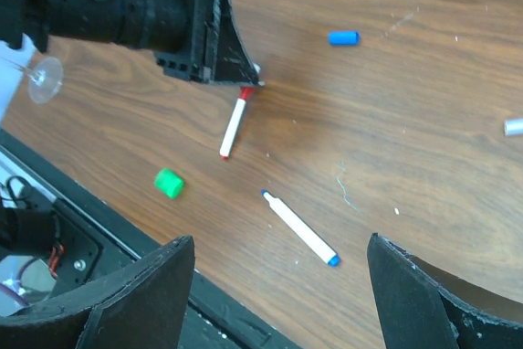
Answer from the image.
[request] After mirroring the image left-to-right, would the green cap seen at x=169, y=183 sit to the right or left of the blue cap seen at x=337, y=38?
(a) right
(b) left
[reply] a
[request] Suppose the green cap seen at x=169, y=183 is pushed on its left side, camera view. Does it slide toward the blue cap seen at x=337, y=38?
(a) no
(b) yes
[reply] b
